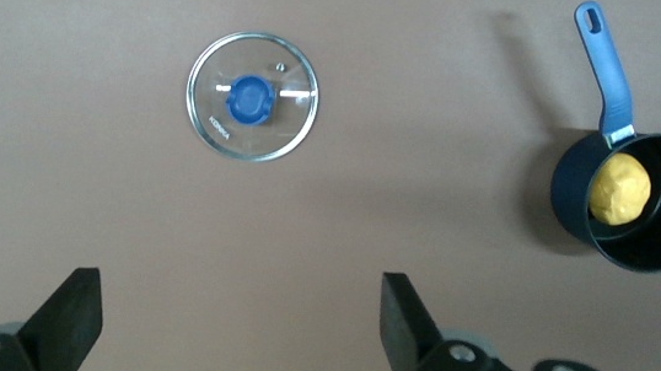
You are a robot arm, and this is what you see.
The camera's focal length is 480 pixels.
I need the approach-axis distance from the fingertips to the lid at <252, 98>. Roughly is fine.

That'd be 42 cm.

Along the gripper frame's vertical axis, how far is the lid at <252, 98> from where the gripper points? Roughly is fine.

It's 5 cm up in the gripper's frame.

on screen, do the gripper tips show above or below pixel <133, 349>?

The gripper tips appear above pixel <133, 349> in the picture.

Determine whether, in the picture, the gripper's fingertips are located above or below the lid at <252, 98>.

In the picture, the gripper's fingertips are below the lid at <252, 98>.

